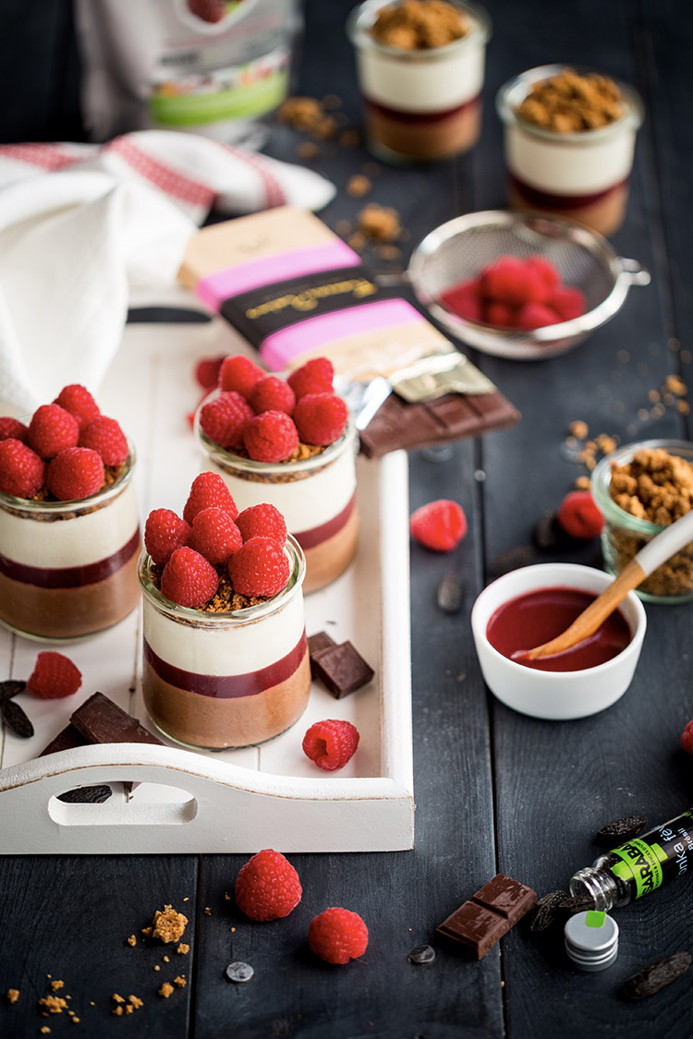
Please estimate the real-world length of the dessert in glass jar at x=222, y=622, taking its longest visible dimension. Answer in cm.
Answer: 10.1 cm or so.
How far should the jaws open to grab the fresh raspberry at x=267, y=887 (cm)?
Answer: It's about 2.4 cm across.
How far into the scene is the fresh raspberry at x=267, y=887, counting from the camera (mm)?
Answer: Maybe 720 mm.
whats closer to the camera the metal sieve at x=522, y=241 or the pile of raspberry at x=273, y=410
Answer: It looks like the pile of raspberry is nearer.
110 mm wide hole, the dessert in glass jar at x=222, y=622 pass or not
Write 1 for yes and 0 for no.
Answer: 1
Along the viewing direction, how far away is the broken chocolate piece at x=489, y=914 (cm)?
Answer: Looks like 72.4 cm.
